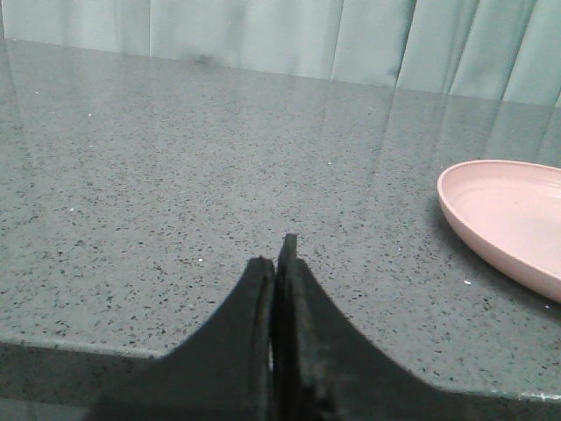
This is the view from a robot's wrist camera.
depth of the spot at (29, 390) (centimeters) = 19.4
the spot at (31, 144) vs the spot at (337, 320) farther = spot at (31, 144)
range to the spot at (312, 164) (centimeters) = 40.1
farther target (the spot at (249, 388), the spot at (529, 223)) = spot at (529, 223)
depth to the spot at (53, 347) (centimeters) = 18.7
